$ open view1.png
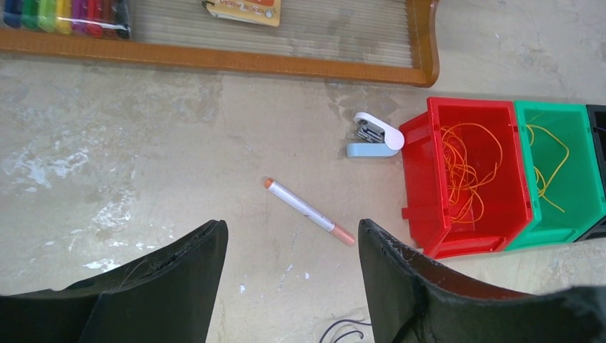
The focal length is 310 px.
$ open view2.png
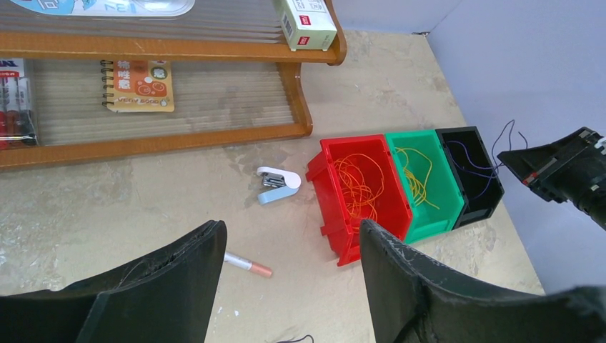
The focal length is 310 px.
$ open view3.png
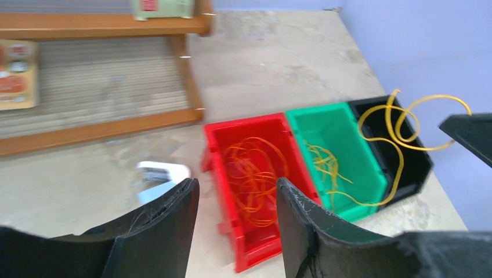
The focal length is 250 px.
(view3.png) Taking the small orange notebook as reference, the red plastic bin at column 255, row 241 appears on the right side in the photo.
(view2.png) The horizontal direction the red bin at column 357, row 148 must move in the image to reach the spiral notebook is left.
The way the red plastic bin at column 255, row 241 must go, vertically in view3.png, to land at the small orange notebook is up.
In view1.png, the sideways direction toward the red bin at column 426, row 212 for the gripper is right.
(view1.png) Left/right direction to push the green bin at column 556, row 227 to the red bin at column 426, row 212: left.
